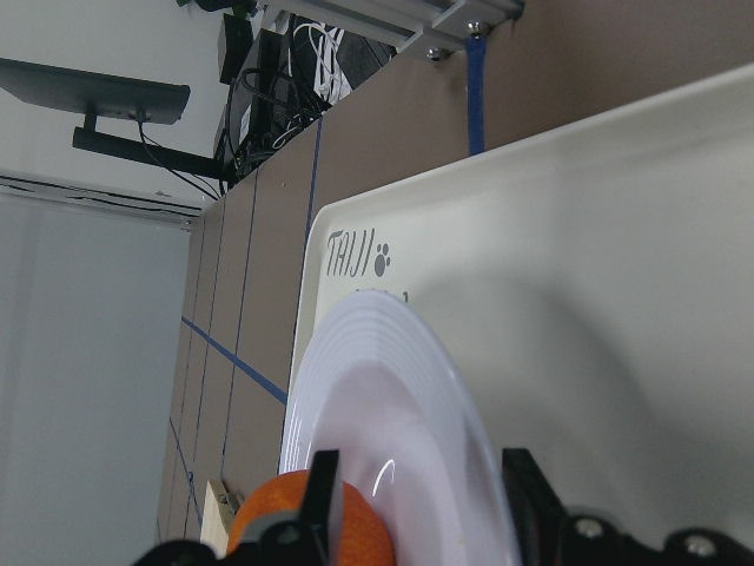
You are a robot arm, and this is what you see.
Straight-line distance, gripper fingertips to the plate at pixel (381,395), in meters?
About 0.085 m
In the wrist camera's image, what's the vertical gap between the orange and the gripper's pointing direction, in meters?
0.057 m down
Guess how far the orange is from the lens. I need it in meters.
About 0.229 m
